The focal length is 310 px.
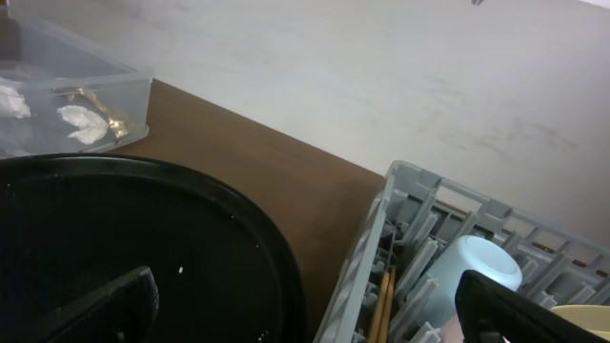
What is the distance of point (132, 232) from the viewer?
31.5cm

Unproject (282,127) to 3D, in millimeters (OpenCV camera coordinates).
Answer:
(-42, -94, 663)

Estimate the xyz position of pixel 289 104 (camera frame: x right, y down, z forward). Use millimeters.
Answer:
(-27, -138, 638)

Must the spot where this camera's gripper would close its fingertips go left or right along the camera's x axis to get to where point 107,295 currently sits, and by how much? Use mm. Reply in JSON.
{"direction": "left", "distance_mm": 46}

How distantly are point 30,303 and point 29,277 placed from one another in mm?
26

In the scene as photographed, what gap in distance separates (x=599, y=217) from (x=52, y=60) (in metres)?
0.96

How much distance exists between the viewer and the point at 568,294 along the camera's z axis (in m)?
0.37

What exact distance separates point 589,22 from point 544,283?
37.9 cm

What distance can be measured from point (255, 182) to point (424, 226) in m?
0.25

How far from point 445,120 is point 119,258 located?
1.749 feet

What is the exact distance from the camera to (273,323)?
27.1 centimetres

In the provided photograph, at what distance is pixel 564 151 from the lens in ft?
1.67

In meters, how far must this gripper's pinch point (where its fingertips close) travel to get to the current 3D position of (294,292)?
0.21

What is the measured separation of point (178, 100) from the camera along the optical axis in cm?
65.6

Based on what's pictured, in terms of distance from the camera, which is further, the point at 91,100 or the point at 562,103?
the point at 562,103

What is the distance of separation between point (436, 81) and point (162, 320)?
0.53m

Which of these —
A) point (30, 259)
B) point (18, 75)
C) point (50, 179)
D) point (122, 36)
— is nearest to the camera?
point (30, 259)

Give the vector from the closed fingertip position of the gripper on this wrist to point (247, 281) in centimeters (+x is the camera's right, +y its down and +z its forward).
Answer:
(-5.4, 7.3, 20.7)

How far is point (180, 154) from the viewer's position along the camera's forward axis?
47.4 cm

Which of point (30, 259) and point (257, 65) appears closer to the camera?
point (30, 259)

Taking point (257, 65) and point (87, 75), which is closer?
point (87, 75)

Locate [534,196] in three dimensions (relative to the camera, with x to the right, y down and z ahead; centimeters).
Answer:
(41.4, 4.6, 54.8)

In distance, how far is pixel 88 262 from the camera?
0.890 ft

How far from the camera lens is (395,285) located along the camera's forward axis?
0.34 meters

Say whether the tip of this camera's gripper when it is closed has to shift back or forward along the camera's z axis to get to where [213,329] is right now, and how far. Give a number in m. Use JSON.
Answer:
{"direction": "forward", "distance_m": 0.158}

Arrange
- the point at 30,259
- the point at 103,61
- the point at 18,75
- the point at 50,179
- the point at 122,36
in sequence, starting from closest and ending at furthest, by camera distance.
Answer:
the point at 30,259, the point at 50,179, the point at 103,61, the point at 18,75, the point at 122,36

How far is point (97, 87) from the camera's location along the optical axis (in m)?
0.36
